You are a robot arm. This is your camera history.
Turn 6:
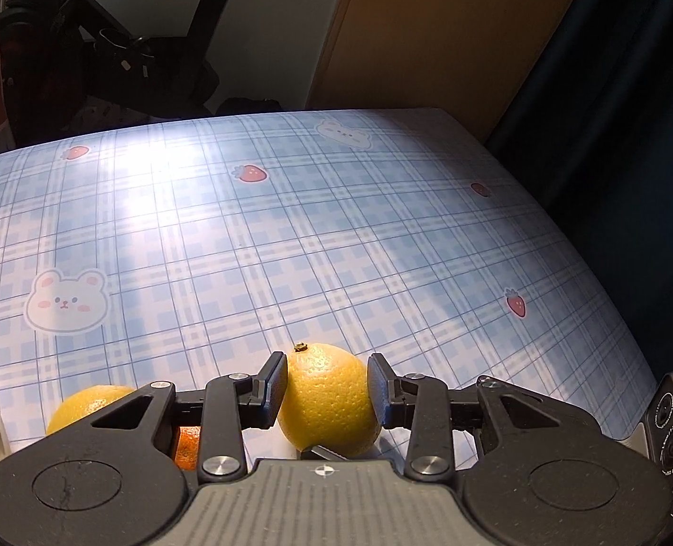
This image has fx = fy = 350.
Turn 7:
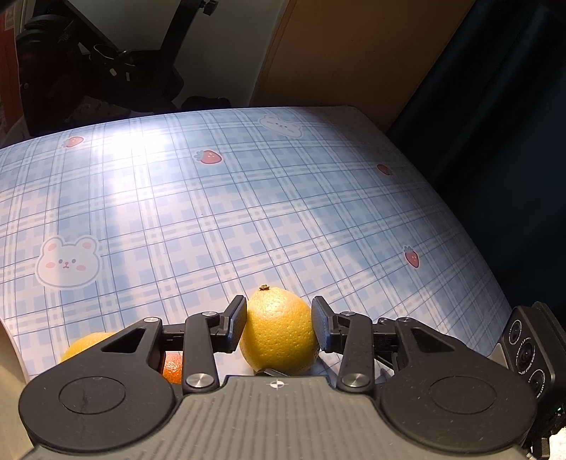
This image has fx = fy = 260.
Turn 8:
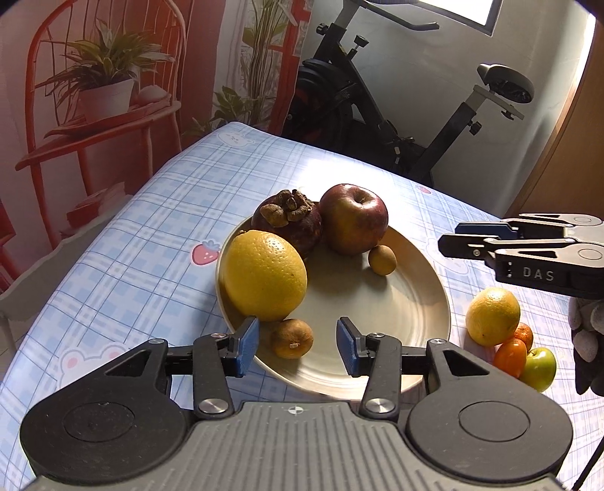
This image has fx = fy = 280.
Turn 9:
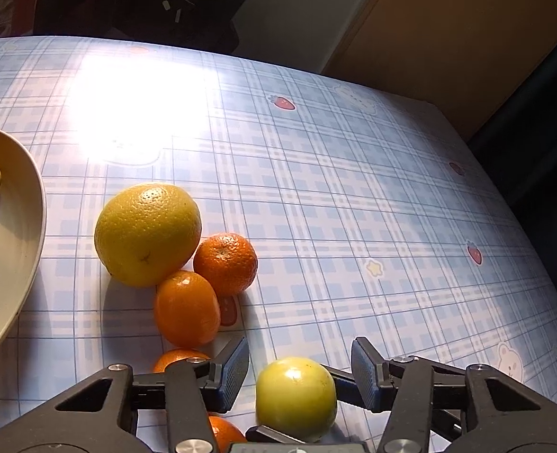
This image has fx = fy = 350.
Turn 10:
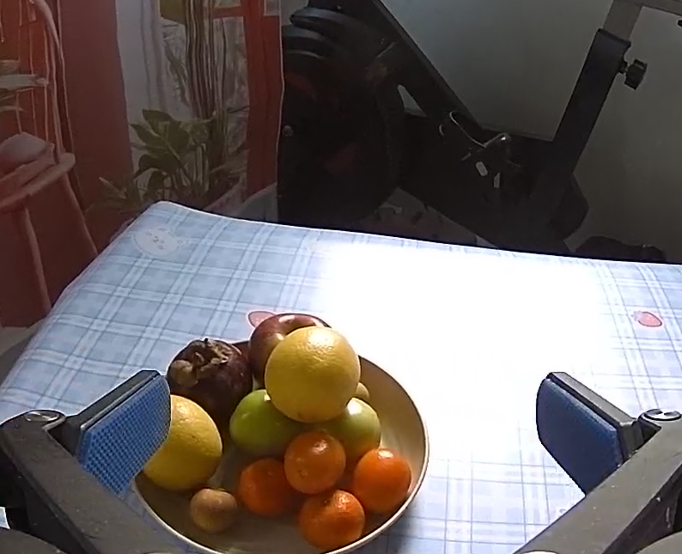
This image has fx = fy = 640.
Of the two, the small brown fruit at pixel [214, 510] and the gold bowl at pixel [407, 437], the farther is the gold bowl.
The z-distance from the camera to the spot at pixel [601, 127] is 122.0 cm.
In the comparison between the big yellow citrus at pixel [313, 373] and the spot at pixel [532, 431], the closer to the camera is the big yellow citrus at pixel [313, 373].
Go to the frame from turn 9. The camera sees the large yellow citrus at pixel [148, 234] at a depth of 15.6 cm.
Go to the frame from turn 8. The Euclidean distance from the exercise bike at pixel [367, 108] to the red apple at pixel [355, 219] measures 88.1 cm.
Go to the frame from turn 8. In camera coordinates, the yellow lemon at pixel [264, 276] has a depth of 16.2 cm.
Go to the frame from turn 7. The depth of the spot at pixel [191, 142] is 28.0 cm.
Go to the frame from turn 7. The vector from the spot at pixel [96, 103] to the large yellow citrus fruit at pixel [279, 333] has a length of 112.5 cm.
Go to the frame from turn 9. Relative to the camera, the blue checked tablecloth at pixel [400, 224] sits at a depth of 31.4 cm.
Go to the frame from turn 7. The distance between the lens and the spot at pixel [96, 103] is 75.9 cm.
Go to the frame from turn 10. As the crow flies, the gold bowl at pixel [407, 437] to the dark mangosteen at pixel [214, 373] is 12.9 cm.
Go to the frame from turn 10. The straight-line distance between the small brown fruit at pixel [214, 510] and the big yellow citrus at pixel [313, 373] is 9.7 cm.
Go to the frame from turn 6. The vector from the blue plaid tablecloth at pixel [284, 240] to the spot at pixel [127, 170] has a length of 15.1 cm.
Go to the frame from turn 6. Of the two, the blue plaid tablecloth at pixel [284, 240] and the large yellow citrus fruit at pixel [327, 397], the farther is the blue plaid tablecloth.
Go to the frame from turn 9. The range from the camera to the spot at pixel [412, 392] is 7.6 cm.
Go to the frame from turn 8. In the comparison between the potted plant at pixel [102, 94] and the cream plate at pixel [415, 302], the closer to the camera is the cream plate.
